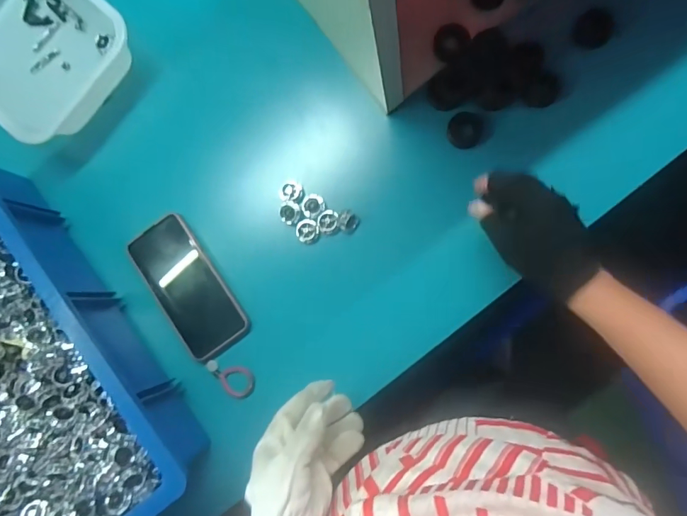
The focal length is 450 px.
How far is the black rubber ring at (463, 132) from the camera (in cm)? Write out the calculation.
Edges: (446, 130), (484, 130)
Physical size ≈ 4.2 cm
Apparent size = 484 - 446 = 38 px
Distance from the camera = focal length · physical size / apparent size = 450 · 4.2 / 38 = 49.7 cm
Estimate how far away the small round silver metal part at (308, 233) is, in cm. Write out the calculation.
Edges: (307, 218), (307, 244)
Physical size ≈ 3.0 cm
Apparent size = 244 - 218 = 26 px
Distance from the camera = focal length · physical size / apparent size = 450 · 3.0 / 26 = 51.9 cm
